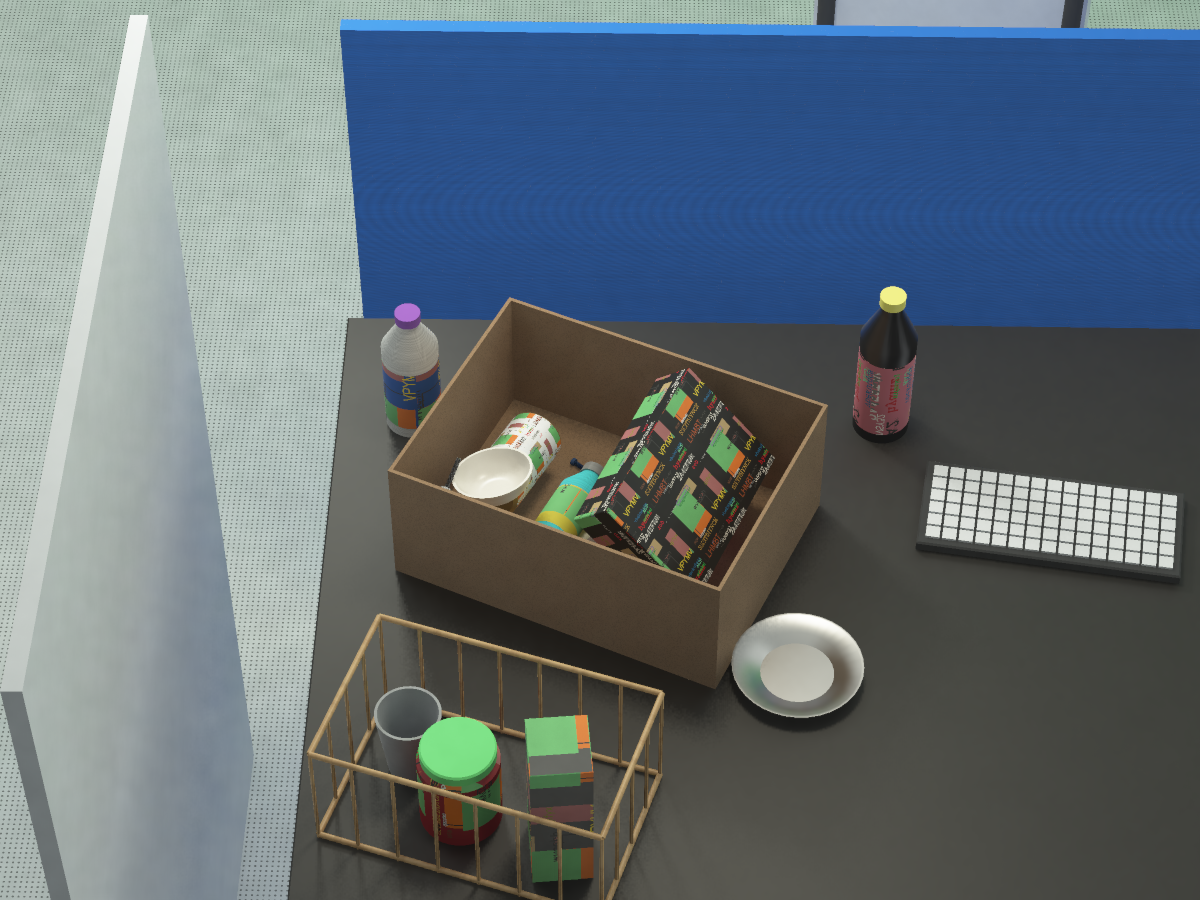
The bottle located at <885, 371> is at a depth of 3.4 metres.
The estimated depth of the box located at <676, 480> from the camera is 3.3 metres.
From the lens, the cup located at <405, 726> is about 3.2 metres away.
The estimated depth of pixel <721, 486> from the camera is 3.3 metres.
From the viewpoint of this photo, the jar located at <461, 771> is 3.1 metres away.
